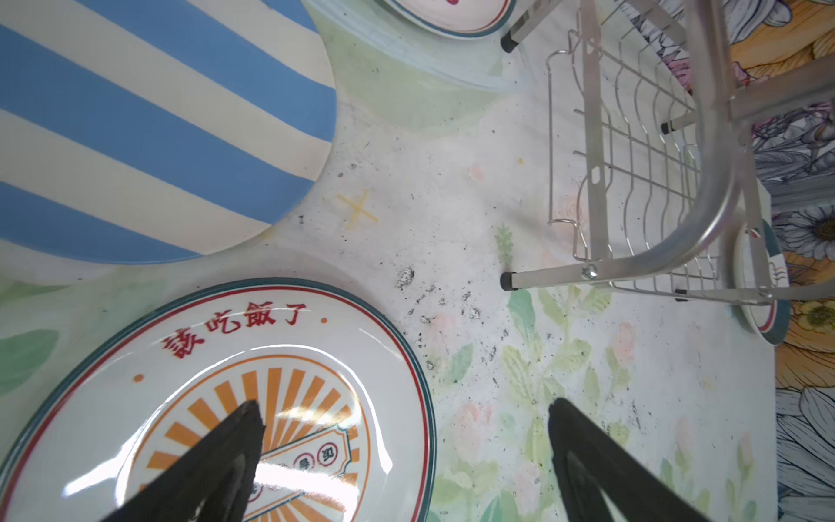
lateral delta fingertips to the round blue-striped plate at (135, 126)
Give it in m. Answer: Estimate: 0.146m left.
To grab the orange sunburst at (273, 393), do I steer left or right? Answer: left
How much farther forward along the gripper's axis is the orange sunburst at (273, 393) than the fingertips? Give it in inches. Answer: Something like 2.3in.
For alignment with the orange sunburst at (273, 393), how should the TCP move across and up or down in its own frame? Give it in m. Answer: Shift 0.081m left and 0.062m down.
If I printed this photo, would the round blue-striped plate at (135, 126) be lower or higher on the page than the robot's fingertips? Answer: In the photo, the round blue-striped plate at (135, 126) appears higher than the robot's fingertips.
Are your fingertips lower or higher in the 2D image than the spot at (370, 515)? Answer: In the 2D image, the fingertips appear higher than the spot at (370, 515).
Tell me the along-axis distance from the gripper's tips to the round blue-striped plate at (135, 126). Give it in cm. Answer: Around 10.6cm forward.
